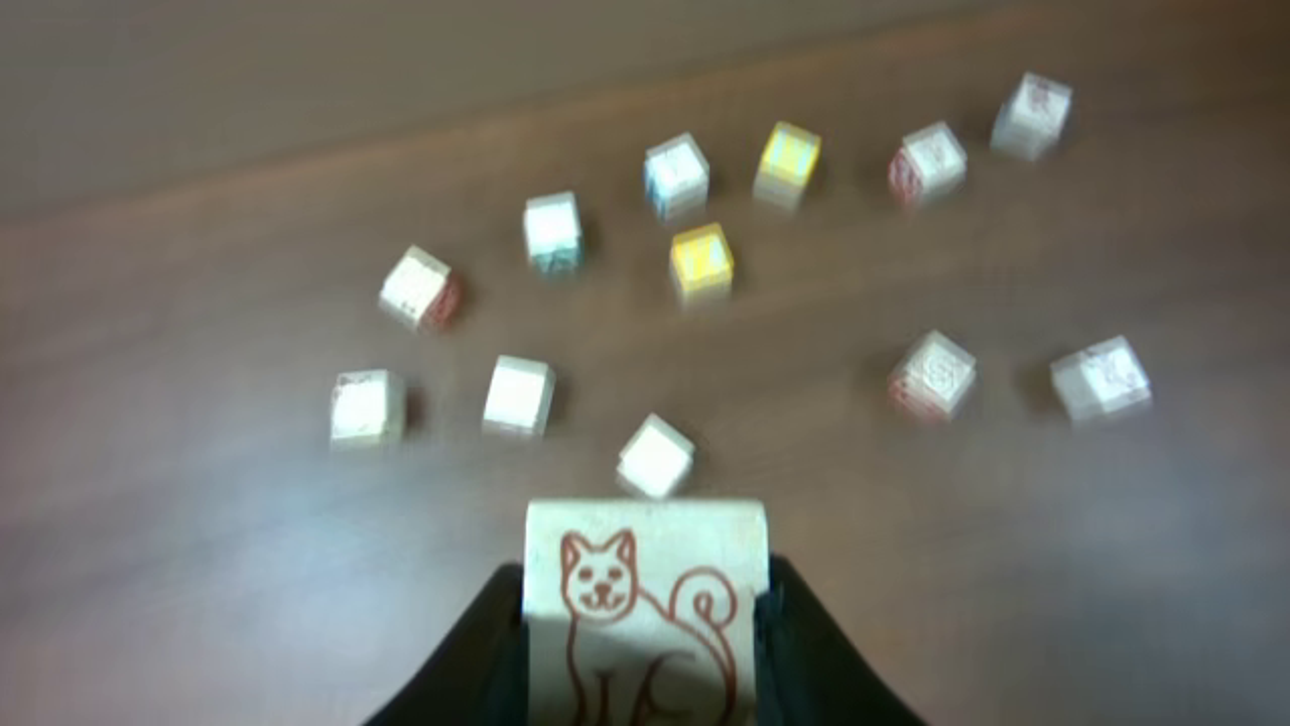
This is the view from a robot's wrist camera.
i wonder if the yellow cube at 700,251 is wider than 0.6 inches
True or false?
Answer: True.
